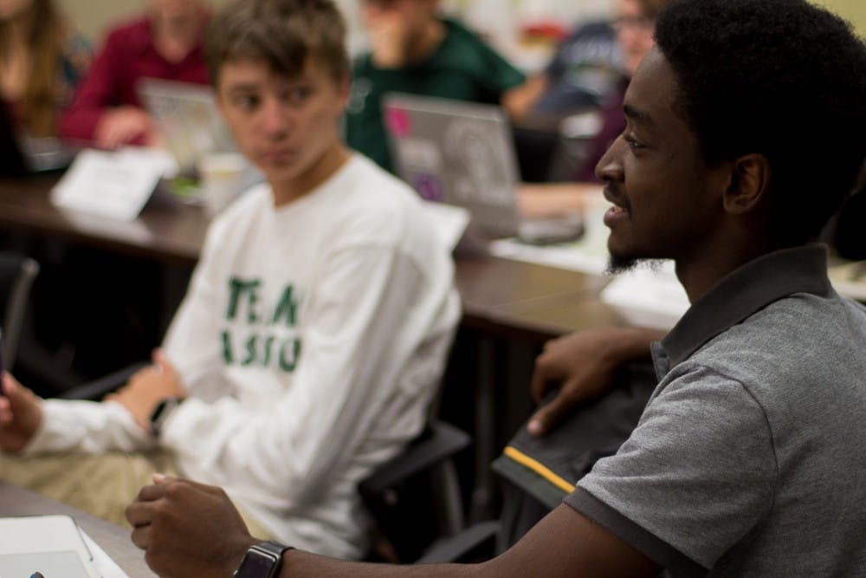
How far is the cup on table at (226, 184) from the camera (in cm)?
281.8
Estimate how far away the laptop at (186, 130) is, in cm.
320.9
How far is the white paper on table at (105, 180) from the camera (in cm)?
299.0
